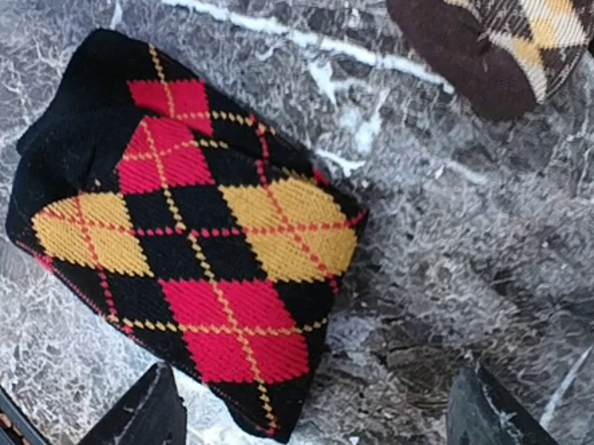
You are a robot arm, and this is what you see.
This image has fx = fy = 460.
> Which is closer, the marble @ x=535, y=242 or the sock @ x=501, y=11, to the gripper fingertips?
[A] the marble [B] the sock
A
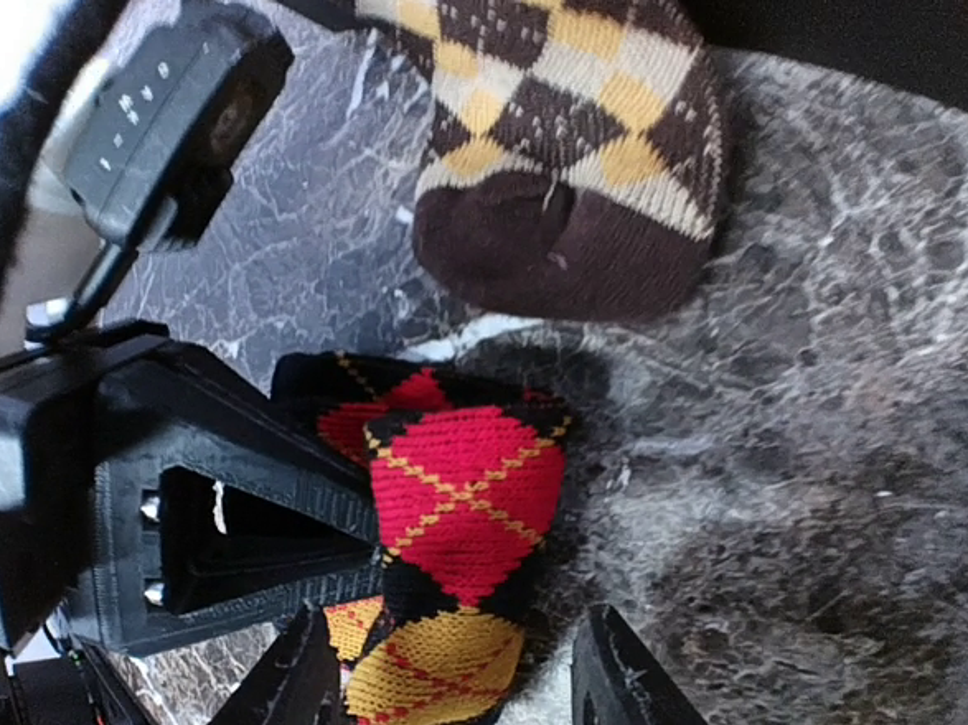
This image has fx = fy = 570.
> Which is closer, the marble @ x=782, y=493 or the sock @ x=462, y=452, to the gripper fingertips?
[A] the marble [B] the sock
B
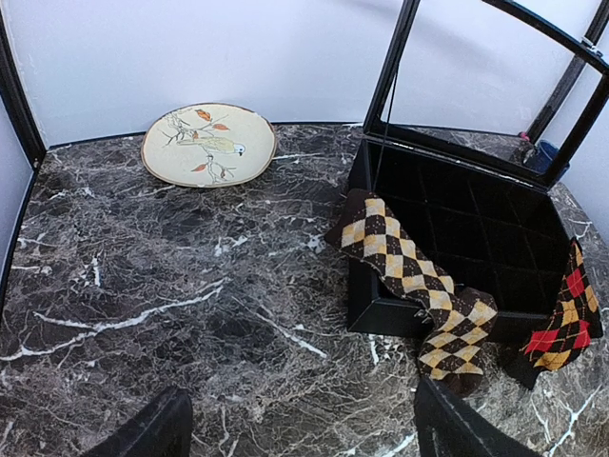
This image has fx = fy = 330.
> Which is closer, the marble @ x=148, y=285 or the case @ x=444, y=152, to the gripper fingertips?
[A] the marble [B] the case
A
